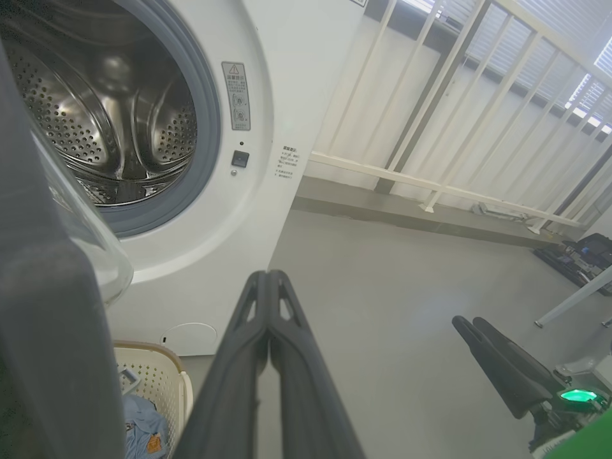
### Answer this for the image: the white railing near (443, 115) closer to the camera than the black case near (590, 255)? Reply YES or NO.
YES

